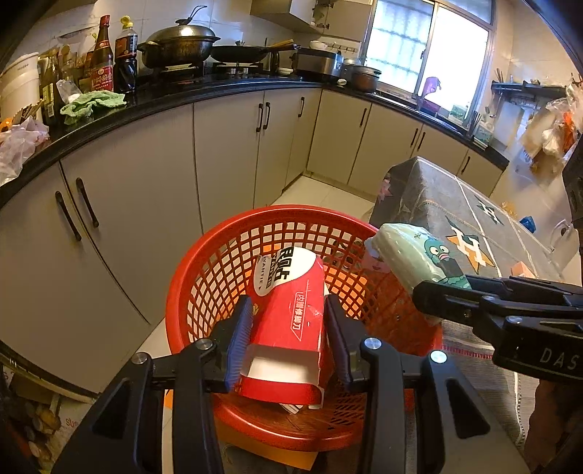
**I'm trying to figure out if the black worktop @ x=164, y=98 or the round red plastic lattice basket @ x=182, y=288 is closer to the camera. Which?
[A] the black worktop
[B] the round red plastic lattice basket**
[B] the round red plastic lattice basket

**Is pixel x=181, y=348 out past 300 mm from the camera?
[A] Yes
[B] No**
[B] No

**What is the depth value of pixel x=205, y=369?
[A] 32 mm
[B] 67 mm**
[B] 67 mm

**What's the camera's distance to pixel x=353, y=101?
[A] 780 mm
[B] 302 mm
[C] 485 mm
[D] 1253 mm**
[D] 1253 mm

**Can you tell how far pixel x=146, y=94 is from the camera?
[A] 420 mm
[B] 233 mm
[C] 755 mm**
[A] 420 mm

